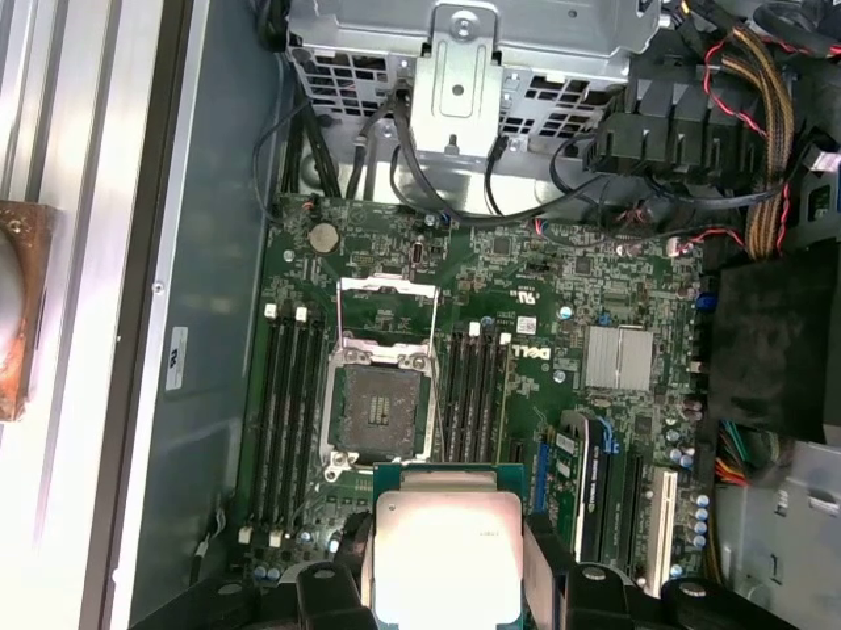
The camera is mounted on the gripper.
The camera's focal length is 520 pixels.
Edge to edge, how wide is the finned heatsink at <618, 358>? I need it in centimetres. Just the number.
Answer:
4
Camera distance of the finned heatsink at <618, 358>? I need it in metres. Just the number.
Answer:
0.35
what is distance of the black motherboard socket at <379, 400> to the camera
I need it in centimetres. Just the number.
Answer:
35
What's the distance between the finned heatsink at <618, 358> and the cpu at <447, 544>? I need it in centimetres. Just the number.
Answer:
24
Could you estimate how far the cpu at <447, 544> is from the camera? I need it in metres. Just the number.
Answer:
0.15
